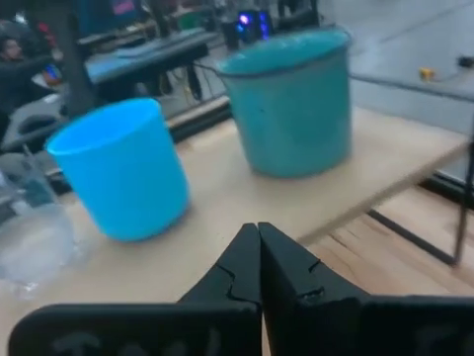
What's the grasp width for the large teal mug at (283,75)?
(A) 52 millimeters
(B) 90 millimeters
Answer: (B)
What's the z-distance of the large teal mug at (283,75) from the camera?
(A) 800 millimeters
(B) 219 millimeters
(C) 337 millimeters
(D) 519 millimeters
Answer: (B)
